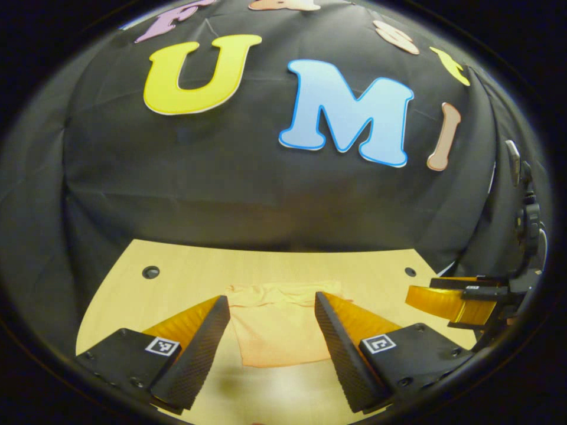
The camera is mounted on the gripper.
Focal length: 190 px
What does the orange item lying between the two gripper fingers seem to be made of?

Fabric

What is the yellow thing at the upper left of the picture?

A letter U

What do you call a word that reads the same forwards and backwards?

A word that reads the same in both directions is called a palindrome.

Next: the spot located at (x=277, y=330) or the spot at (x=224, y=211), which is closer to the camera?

spot located at (x=277, y=330)

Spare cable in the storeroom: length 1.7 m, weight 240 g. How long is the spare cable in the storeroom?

1.7 m

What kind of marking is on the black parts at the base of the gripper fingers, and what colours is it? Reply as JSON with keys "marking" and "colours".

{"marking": "square fiducial-style tag", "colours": ["black", "white"]}

